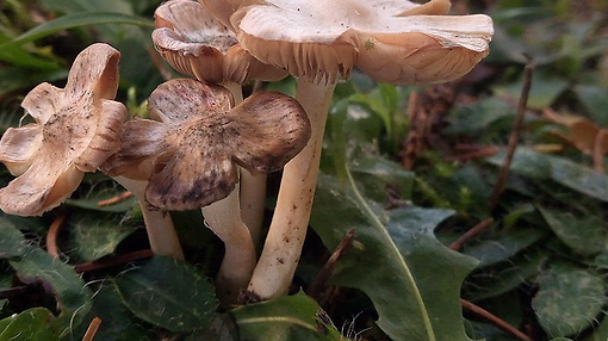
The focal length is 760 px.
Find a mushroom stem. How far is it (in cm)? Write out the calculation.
Location: (293, 200)
Opposite edges: (267, 298), (322, 84)
Size in the image = √((322 - 267)² + (298 - 84)²) = 221 px
Physical size ≈ 3.9 cm
Distance = focal length · physical size / size in the image = 760 · 3.9 / 221 = 13.4 cm
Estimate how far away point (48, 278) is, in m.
0.13
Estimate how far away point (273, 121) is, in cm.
12.1
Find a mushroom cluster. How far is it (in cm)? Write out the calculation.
Location: (213, 107)
Opposite edges: (6, 211), (446, 0)
Size in the image = √((446 - 6)² + (211 - 0)²) = 488 px
Physical size ≈ 8.0 cm
Distance = focal length · physical size / size in the image = 760 · 8.0 / 488 = 12.5 cm
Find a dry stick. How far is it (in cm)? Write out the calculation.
Location: (514, 134)
Opposite edges: (491, 211), (531, 57)
Size in the image = √((531 - 491)² + (211 - 57)²) = 159 px
Physical size ≈ 3.3 cm
Distance = focal length · physical size / size in the image = 760 · 3.3 / 159 = 15.8 cm
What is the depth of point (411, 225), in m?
0.15
